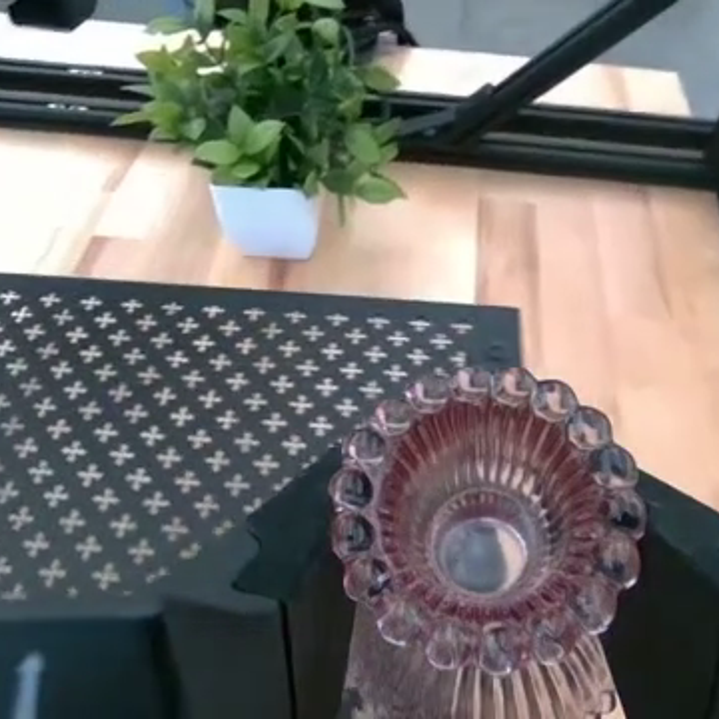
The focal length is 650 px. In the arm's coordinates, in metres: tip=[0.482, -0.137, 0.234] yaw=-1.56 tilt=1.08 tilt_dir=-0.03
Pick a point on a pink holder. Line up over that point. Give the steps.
Pink holder: pixel (488, 524)
Where the gripper would land: (470, 478)
Error right in the picture ≈ 0.000 m
Error up in the picture ≈ -0.016 m
Picture right, in the arm's axes = (cos(yaw), sin(yaw)) = (cos(-1.56), sin(-1.56)) = (0.011, -1.000)
Picture up, in the arm's axes = (-sin(yaw), cos(yaw)) = (1.000, 0.011)
Move = error right × picture right + error up × picture up = 0.000 × (0.011, -1.000) + (-0.016) × (1.000, 0.011) = (-0.016, 0.000) m
Target = tip + move = (0.482, -0.137) + (-0.016, 0.000) = (0.466, -0.137) m
Length of the move = √((-0.016)² + 0.000²) = 0.016 m
Already lined up (within 0.02 m)? 0.016 < 0.02, so yes
